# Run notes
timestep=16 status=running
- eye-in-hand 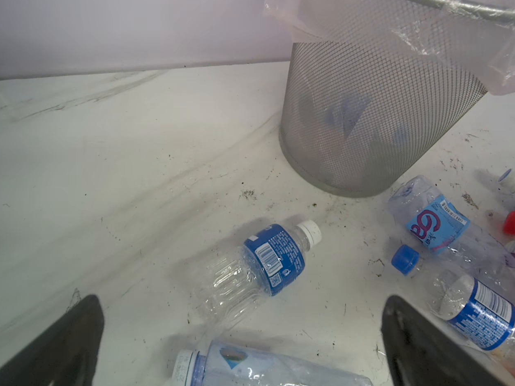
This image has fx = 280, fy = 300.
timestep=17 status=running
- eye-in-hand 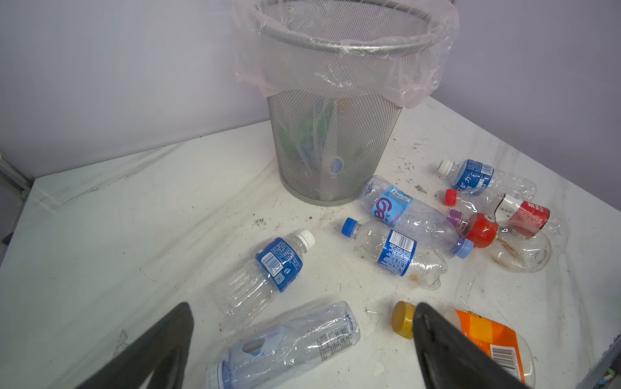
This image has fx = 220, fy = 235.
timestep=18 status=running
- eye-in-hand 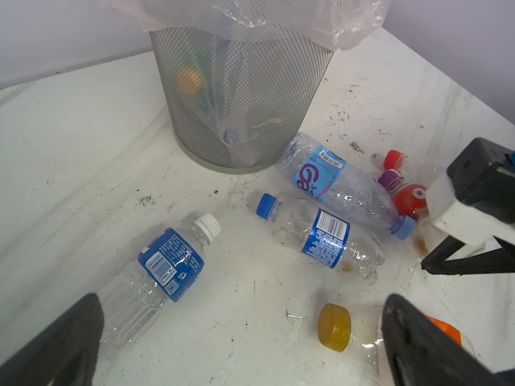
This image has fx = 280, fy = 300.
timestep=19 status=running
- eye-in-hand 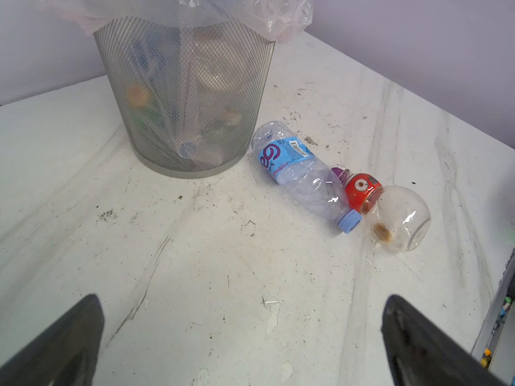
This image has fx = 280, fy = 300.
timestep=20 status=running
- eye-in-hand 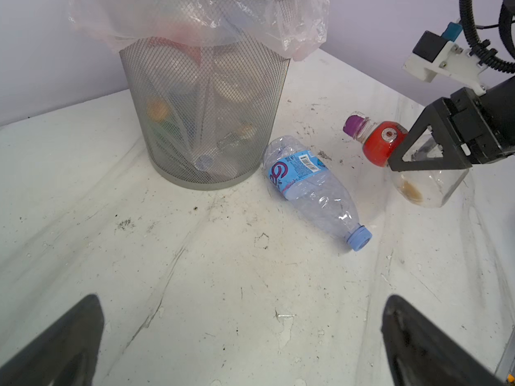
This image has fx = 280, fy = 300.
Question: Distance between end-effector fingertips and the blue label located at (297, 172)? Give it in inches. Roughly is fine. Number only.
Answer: 13

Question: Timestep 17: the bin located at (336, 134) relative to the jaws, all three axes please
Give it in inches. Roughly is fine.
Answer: right: 2, up: 1, forward: 10

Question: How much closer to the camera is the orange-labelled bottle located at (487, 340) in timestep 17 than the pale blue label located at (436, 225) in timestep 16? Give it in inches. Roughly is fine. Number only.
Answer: 3

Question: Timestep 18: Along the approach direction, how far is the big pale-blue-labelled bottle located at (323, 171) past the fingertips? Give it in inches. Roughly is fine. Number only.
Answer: 11

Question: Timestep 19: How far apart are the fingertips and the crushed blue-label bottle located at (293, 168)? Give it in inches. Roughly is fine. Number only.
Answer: 12

